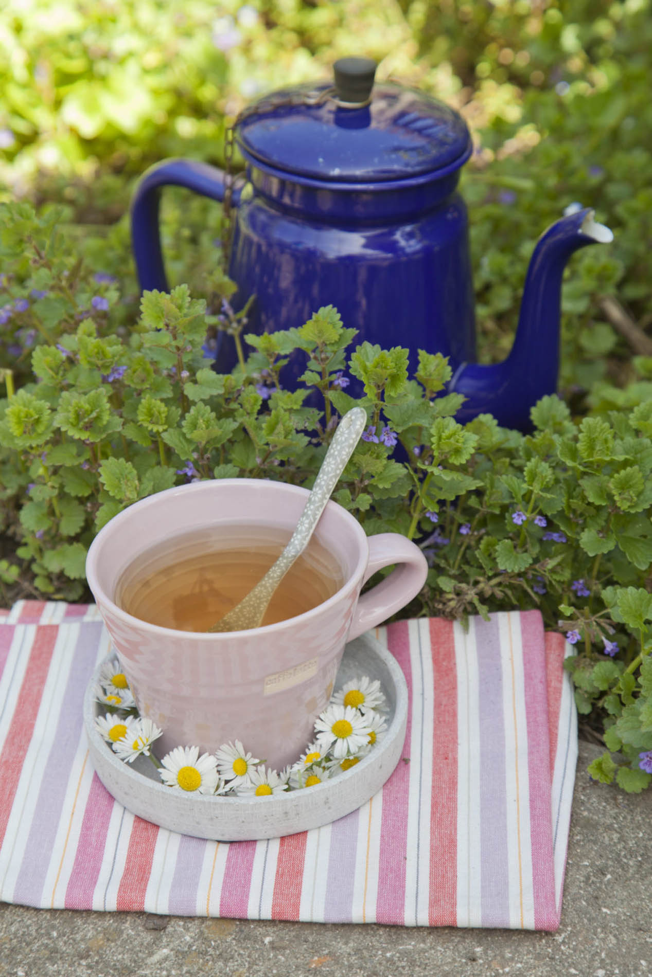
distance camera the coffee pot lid Around 65.9 cm.
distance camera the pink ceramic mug Around 52.0 cm.
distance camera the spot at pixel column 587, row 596 Around 66.2 cm.
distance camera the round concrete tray Around 55.3 cm.
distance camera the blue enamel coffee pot Around 66.7 cm.
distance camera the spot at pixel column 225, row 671 Around 52.1 cm.
